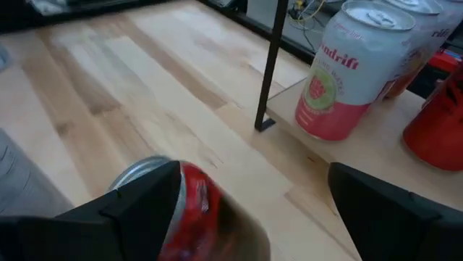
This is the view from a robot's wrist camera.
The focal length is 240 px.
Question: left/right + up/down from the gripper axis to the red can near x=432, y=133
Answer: 18.2 centimeters right; 2.5 centimeters down

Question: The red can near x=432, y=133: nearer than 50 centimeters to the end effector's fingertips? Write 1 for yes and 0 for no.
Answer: 1

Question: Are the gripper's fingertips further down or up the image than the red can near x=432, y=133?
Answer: down

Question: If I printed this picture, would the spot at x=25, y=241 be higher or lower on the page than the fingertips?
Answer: lower

